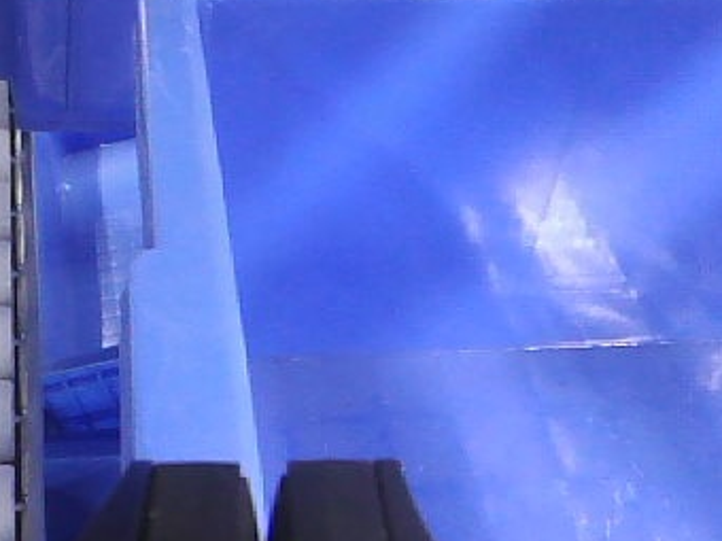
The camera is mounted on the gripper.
From this vantage point, how far off is the blue bin @ (548,295)? Use centimetres.
approximately 43.1 cm
what is distance between the surface at (60,43) and the blue bin @ (548,295)
Use centimetres.
approximately 23.4 cm
Is the surface at (538,334) more remote from the camera than the surface at (657,3)? (Y/N)
Y
Please compute the straight-line distance between the surface at (226,334) and the surface at (362,168). Use centimetres.
approximately 15.9 cm
which one is more distant the surface at (570,281) or the surface at (226,334)
the surface at (570,281)
Can you tell if the surface at (60,43) is more than 76 cm away from the camera? (Y/N)
N
